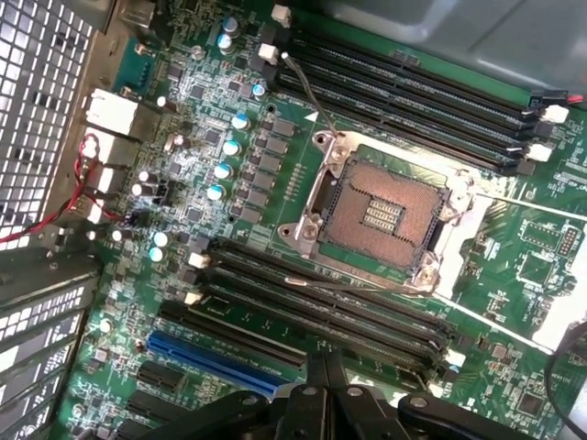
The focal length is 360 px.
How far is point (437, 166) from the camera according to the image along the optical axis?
20.1 cm

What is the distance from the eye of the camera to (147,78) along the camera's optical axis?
0.204 m

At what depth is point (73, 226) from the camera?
0.660 ft

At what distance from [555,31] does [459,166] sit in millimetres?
73

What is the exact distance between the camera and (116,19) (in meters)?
0.179

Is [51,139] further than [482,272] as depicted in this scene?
No

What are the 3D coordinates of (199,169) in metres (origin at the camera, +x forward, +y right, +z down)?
(0.209, -0.054, -0.032)

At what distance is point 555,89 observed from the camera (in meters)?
0.184

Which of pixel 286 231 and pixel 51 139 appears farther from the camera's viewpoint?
pixel 286 231

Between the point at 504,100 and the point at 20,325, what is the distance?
0.266 meters

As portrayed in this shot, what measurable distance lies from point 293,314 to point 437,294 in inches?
3.18

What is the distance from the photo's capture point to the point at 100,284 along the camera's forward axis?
0.219 m

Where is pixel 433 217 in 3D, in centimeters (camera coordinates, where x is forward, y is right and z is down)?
(20.1, 7.9, -0.4)

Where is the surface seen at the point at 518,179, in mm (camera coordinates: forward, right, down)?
(198, 125, -25)

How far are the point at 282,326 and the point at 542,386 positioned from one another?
0.156 metres

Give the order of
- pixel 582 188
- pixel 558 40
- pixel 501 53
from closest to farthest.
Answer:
pixel 558 40, pixel 501 53, pixel 582 188

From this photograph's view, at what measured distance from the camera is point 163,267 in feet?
0.705

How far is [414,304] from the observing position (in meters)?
0.208

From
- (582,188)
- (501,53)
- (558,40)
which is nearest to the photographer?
(558,40)

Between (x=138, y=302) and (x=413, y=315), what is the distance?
0.530 ft

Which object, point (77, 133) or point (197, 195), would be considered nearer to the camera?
point (77, 133)

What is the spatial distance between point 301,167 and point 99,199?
0.113 meters

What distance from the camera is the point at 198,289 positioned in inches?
8.11
